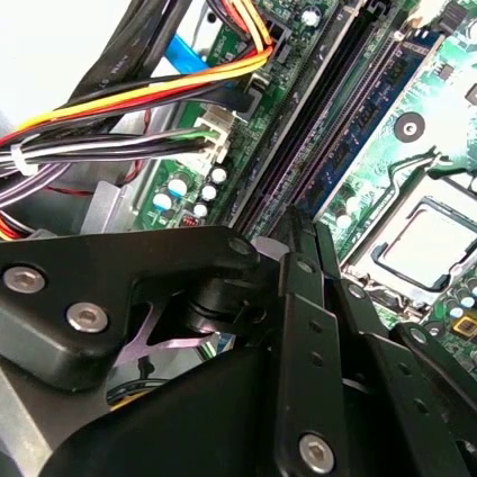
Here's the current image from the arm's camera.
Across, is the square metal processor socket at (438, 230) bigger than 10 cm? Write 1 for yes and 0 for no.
0
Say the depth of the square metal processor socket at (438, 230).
19 cm
